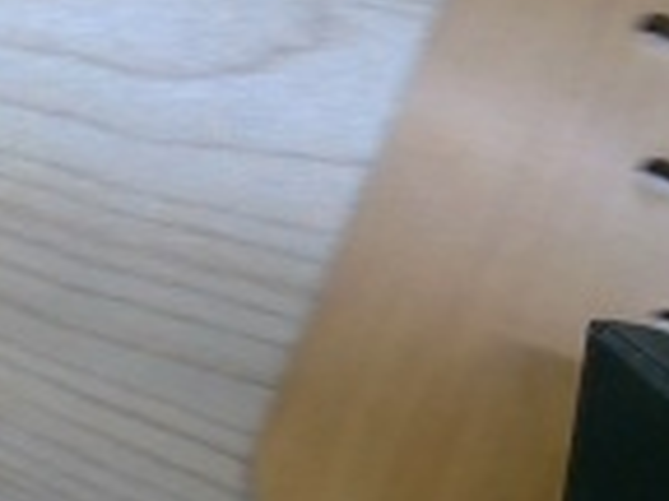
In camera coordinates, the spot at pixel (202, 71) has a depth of 13.0 cm.
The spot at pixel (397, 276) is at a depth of 12.5 cm.
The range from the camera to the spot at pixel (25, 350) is 12.8 cm.
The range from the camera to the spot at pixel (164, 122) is 13.0 cm.
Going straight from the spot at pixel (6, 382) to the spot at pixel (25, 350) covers 0.5 cm.
